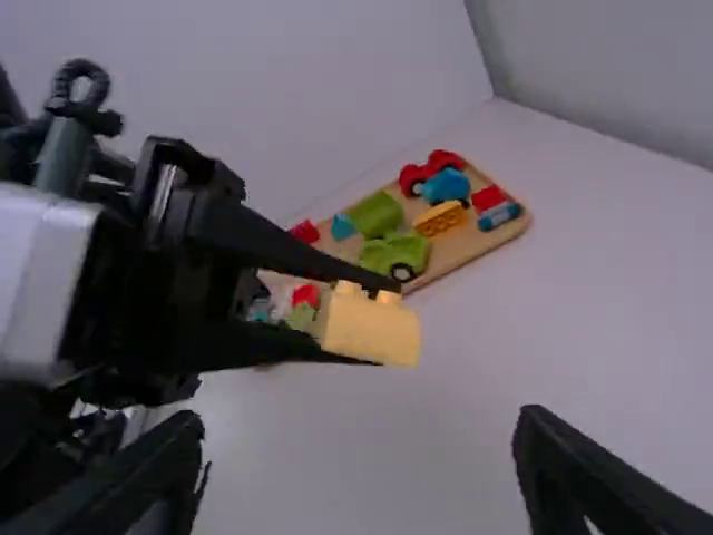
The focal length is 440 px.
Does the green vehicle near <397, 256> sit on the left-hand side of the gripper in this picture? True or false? False.
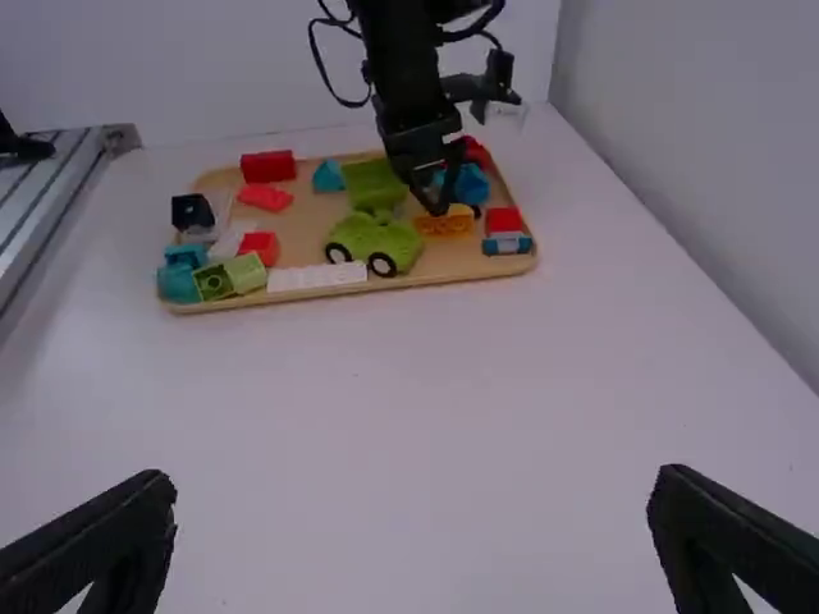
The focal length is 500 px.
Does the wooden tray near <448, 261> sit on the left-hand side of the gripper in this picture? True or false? False.
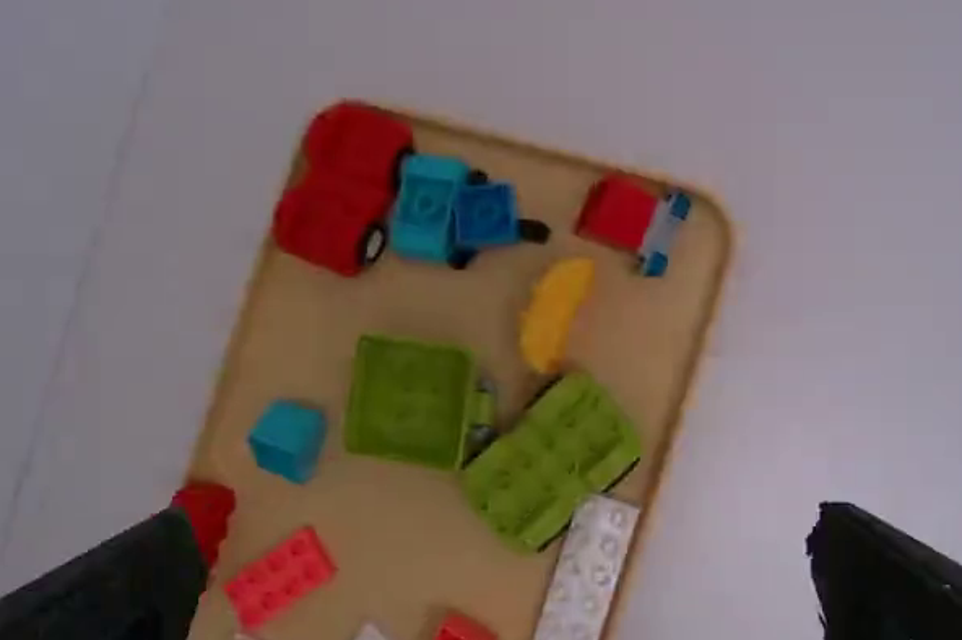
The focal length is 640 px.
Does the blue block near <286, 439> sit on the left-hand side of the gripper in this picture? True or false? True.
